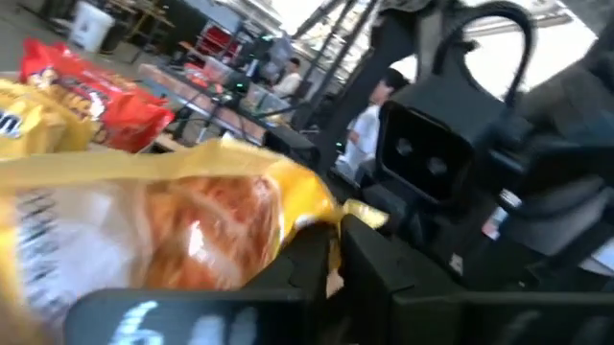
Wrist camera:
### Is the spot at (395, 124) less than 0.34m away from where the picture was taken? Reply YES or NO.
YES.

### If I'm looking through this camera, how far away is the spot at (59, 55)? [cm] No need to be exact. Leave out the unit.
34

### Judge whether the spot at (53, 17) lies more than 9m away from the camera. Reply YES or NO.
NO.

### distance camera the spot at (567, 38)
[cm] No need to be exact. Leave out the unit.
288

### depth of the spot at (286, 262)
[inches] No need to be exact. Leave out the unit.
3

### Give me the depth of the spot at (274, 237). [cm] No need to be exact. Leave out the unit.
9

